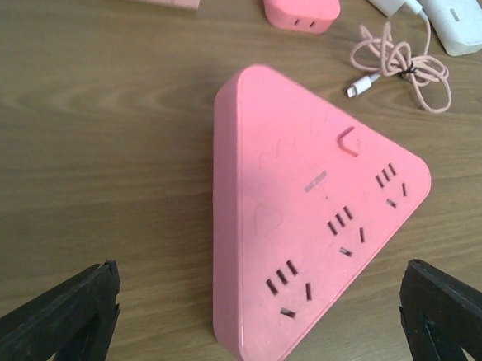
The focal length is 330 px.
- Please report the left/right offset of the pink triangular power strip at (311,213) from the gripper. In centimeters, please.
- That's 2.5 cm right.
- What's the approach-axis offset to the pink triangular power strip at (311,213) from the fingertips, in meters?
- Roughly 0.058 m.
